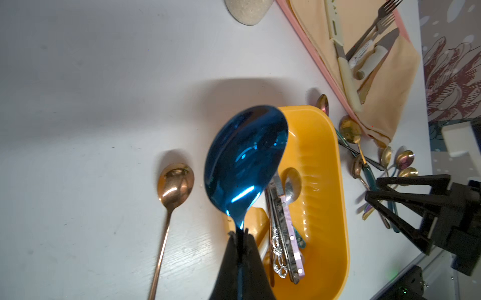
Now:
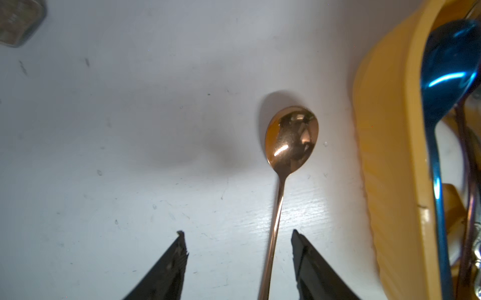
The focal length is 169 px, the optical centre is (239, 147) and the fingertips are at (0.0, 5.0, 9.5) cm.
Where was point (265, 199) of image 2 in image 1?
[155, 229]
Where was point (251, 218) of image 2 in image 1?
[141, 247]
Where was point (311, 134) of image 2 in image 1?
[187, 182]
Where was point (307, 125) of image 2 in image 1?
[185, 177]
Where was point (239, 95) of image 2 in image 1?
[140, 150]
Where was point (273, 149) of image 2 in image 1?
[162, 191]
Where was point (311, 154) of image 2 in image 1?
[189, 195]
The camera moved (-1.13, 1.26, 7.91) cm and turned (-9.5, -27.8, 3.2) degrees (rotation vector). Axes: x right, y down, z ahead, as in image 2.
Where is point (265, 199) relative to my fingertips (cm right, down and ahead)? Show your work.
Same point in image 1: (155, 229)
Lens distortion: small
With the camera's turn undone = (155, 229) rotated by (9.5, 27.8, -3.2) degrees = (248, 192)
Parallax in x = 248 - 265 = -17 px
Pixels from centre = 248 - 239 = 9 px
Depth = (focal length * move right - pixels from centre * move ahead) / parallax = (169 * (-1.13) - 9 * 7.91) / (-17) = (-190.97 - 71.19) / (-17) = -262.16 / (-17) = 15.4 cm
Right of the camera ~ 2.4 cm
Down from the camera ~ 4.5 cm
From the fingertips = (right, down, depth) - fingertips = (2.4, 4.5, 15.4) - (0.0, 5.0, 9.5) = (2.4, -0.5, 5.9) cm
Between the fingers? no
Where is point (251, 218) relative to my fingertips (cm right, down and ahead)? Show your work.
Same point in image 1: (141, 247)
Lens distortion: small, but non-square pixels can throw off triangulation
Estimated depth ~ 15.4 cm
Right of the camera ~ 1.1 cm
Down from the camera ~ 6.1 cm
From the fingertips = (right, down, depth) - fingertips = (1.1, 6.1, 15.4) - (0.0, 5.0, 9.5) = (1.1, 1.1, 5.9) cm
Between the fingers? no
